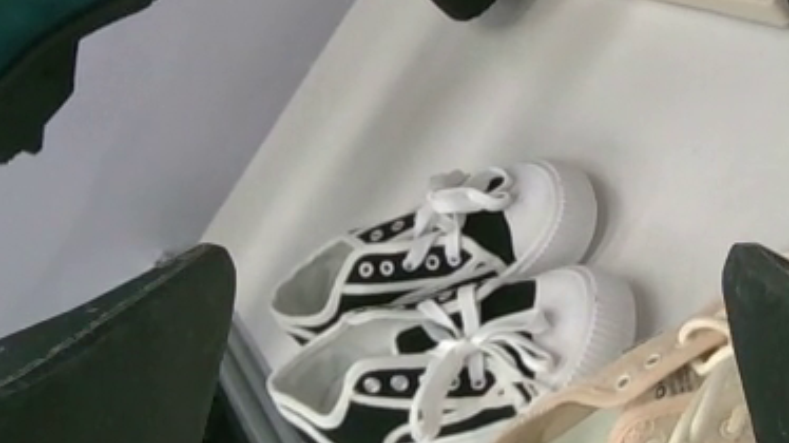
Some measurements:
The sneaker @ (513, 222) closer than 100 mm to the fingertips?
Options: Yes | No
No
